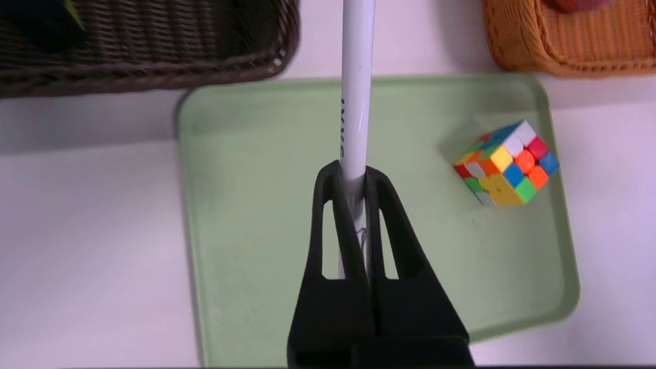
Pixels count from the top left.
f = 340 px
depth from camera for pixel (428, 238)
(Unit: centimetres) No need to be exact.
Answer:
34 centimetres
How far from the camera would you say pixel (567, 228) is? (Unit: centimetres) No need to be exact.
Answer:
37 centimetres
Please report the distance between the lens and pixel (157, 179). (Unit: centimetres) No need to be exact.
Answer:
29 centimetres
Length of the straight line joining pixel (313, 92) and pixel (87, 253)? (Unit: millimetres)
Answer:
236 millimetres
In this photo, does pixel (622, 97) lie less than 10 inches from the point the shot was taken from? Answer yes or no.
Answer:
no
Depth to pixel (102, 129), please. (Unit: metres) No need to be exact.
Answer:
0.28 metres
